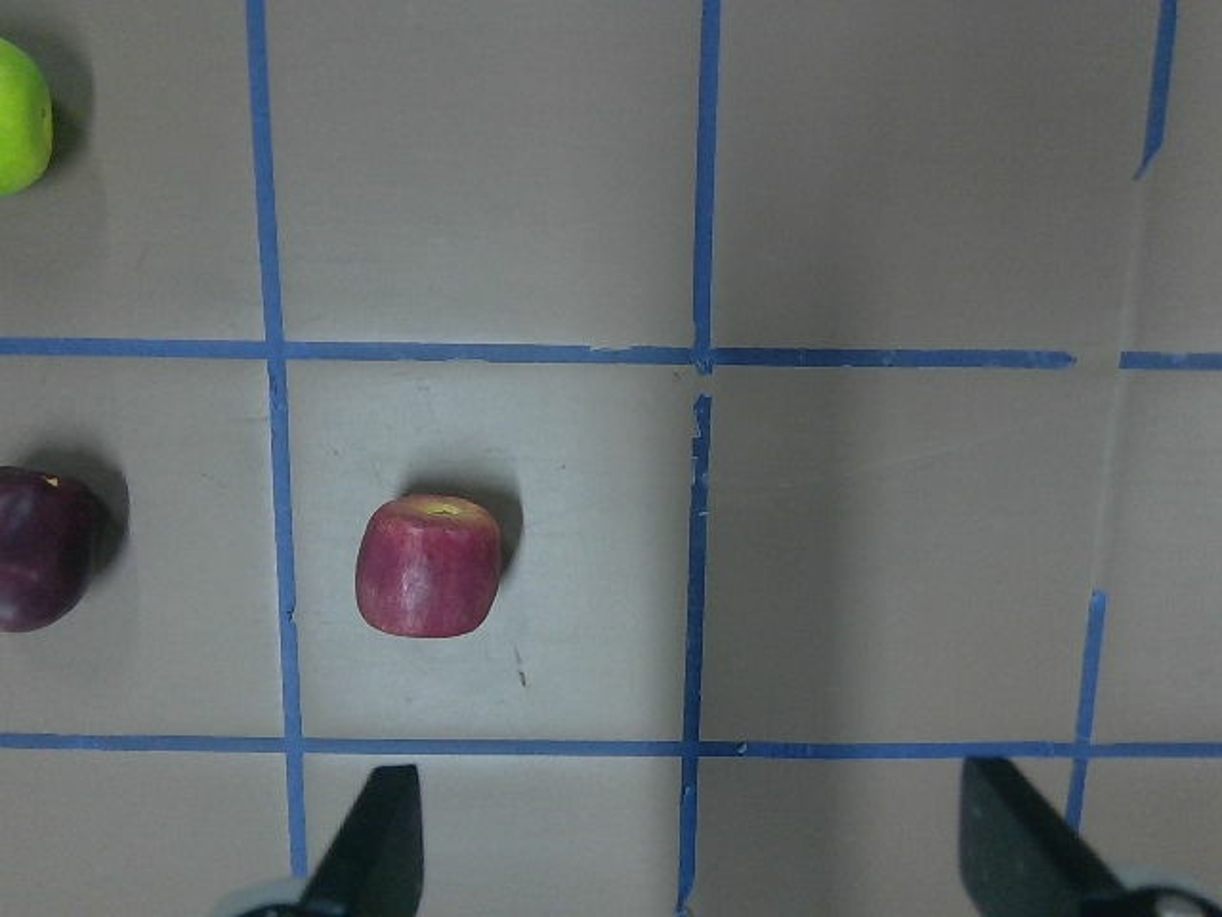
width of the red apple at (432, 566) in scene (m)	0.07
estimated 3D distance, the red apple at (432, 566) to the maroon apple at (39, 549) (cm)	21
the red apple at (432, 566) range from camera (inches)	18
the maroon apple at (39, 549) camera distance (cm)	47
